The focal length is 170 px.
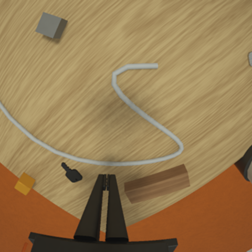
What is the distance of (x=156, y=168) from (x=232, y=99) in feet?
0.497

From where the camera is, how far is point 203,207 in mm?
1399

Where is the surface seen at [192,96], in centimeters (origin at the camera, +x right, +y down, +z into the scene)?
(8.3, -3.7, 20.6)

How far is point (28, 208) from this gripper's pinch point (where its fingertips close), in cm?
171.0

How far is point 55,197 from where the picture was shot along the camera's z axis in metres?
0.282

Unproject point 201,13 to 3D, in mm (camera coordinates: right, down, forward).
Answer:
(91, -131, 159)

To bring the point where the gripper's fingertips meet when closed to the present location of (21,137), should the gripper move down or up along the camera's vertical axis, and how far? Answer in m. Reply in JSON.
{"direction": "up", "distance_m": 0.029}

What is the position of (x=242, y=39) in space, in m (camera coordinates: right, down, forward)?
(0.154, -0.112, 0.171)

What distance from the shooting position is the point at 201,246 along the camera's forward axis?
187.5 centimetres

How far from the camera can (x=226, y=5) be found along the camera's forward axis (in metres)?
0.152

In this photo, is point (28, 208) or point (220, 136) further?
point (28, 208)

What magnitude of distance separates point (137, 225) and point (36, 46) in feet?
5.554

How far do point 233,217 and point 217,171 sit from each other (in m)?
1.991

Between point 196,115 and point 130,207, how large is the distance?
0.200m

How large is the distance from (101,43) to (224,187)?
5.177ft

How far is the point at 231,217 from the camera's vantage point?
5.136 ft

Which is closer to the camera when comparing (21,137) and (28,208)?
(21,137)

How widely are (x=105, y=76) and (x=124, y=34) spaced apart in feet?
0.177

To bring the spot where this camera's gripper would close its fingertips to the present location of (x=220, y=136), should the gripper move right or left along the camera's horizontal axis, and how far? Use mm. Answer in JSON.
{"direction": "right", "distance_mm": 160}

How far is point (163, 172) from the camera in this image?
0.253 metres

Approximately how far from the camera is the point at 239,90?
0.202 metres

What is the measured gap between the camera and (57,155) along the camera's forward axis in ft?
0.785

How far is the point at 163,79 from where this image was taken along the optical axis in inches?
7.69
